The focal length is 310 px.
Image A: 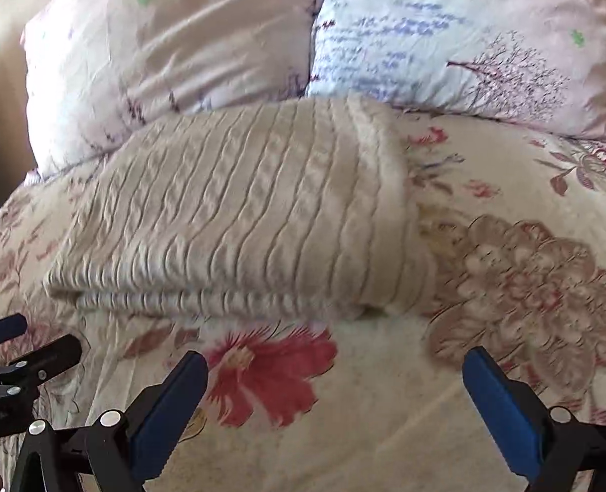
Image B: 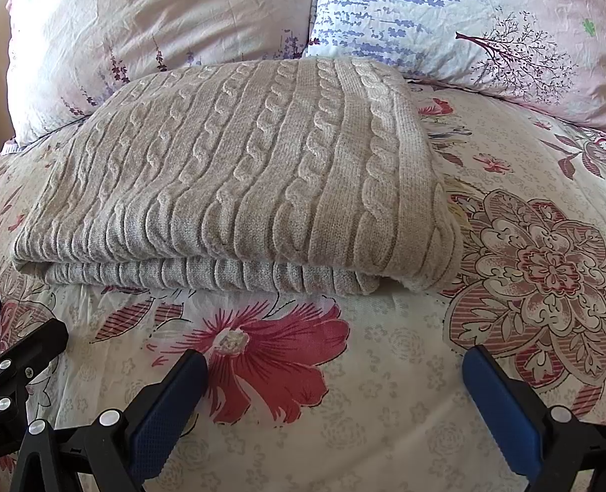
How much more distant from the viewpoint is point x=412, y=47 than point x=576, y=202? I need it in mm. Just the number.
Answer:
85
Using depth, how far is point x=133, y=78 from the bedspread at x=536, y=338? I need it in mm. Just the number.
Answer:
437
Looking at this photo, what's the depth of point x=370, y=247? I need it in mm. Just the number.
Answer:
99
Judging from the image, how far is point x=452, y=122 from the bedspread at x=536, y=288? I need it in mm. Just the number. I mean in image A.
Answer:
220
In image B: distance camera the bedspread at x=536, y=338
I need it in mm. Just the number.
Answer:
100
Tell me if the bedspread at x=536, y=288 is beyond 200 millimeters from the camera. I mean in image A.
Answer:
No.
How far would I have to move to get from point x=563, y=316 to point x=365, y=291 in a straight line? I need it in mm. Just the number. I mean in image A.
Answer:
115
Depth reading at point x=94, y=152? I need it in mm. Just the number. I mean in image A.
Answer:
374
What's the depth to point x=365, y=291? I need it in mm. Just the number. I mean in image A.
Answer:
121
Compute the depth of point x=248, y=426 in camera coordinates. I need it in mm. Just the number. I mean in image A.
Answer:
112
